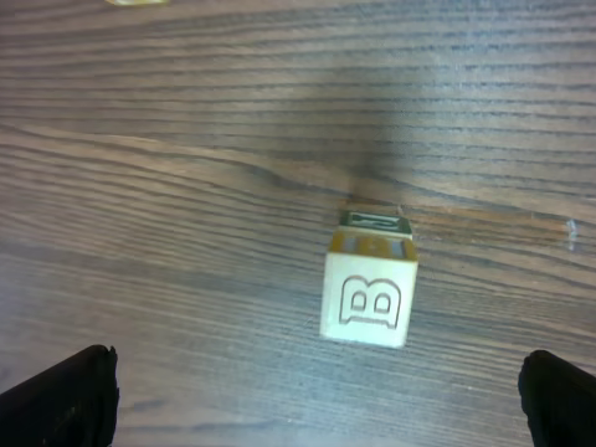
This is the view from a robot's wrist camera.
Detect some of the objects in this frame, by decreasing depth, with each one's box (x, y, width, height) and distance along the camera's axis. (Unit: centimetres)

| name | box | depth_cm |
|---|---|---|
| yellow object | [328, 230, 89, 31] | 14.0 |
| white letter block | [320, 211, 97, 137] | 12.7 |

